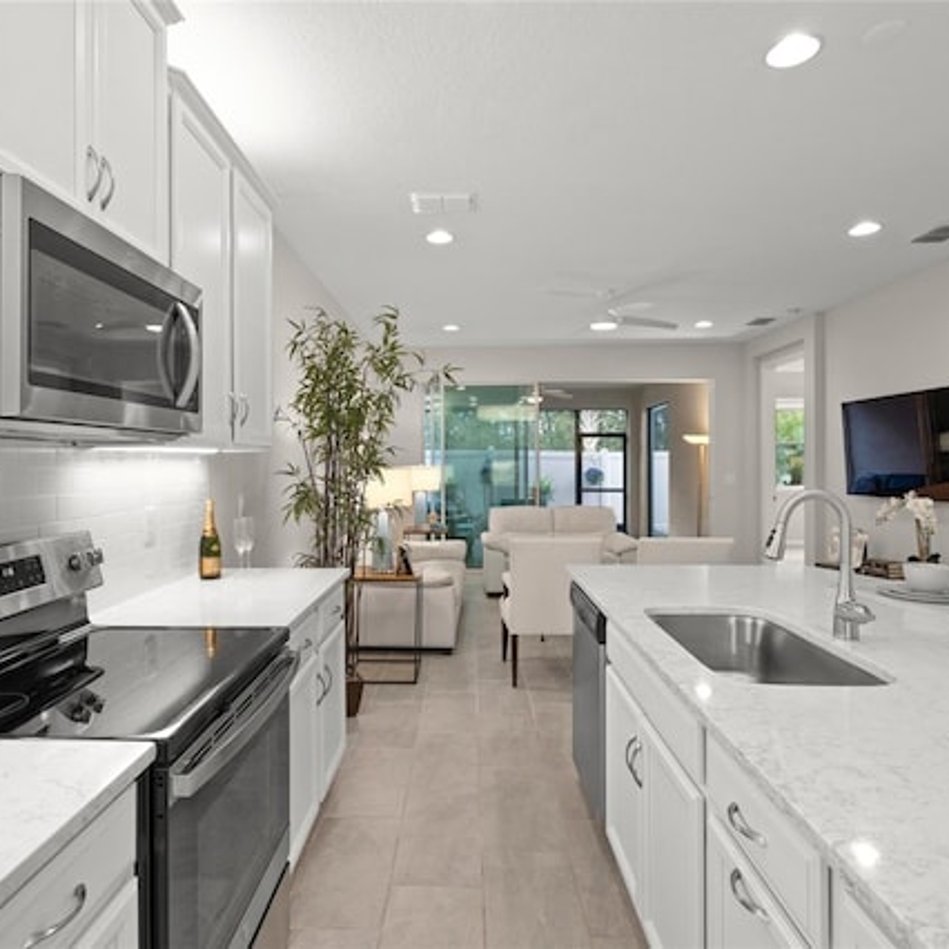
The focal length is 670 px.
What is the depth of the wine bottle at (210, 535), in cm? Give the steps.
Opposite edges: (210, 499), (210, 580)
Actual span ≈ 30.9 cm
Span in pixels = 580 − 499 = 81 px
Depth = focal length × actual span / span in pixels = 670 × 30.9 / 81 = 255.6 cm
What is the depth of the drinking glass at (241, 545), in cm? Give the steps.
Opposite edges: (243, 515), (244, 568)
Actual span ≈ 21.6 cm
Span in pixels = √((244 − 243)² + (568 − 515)²) = 53 px
Depth = focal length × actual span / span in pixels = 670 × 21.6 / 53 = 273.1 cm
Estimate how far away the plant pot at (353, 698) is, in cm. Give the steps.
Opposite edges: (354, 673), (354, 717)
Actual span ≈ 23.7 cm
Span in pixels = 717 − 673 = 44 px
Depth = focal length × actual span / span in pixels = 670 × 23.7 / 44 = 360.9 cm
